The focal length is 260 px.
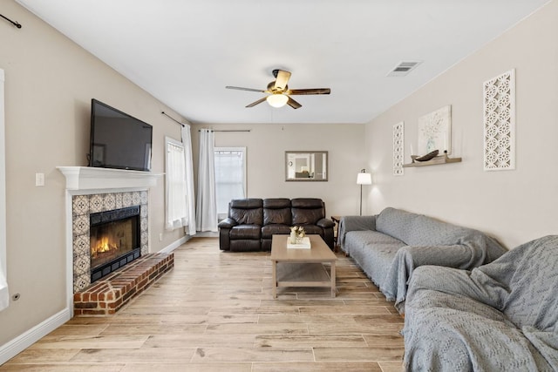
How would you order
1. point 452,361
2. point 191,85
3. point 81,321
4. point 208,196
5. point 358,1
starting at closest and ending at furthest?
1. point 452,361
2. point 358,1
3. point 81,321
4. point 191,85
5. point 208,196

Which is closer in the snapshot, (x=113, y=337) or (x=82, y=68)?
(x=113, y=337)

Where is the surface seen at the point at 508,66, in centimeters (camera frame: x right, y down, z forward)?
(200, -104, 225)

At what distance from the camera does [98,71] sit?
281 centimetres

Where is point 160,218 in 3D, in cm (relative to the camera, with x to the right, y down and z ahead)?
(-197, 54, 431)

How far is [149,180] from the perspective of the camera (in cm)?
364

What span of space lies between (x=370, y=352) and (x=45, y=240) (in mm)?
2782

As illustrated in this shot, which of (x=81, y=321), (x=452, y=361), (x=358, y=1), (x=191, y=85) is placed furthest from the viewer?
(x=191, y=85)

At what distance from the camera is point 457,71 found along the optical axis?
287cm

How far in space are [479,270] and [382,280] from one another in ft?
3.23

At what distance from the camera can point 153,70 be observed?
3.05 m

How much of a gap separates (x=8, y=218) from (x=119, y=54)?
72.0 inches

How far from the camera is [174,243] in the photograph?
15.9 feet

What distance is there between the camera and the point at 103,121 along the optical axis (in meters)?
2.63

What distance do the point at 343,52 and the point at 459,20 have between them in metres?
0.97

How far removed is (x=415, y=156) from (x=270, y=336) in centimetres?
287

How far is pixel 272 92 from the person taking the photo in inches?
120

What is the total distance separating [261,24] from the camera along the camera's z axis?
215 cm

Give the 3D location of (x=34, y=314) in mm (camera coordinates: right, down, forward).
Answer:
(-1966, 1037, 2074)

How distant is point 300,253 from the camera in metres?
3.08

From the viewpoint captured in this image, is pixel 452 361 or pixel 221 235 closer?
pixel 452 361

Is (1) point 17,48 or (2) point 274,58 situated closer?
(1) point 17,48

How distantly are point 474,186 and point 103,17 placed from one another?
12.2 feet
